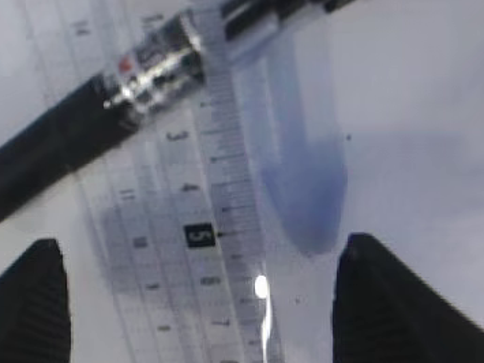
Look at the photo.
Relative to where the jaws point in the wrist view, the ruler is 1.1 centimeters up.
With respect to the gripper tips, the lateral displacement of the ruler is 0.4 centimeters left.
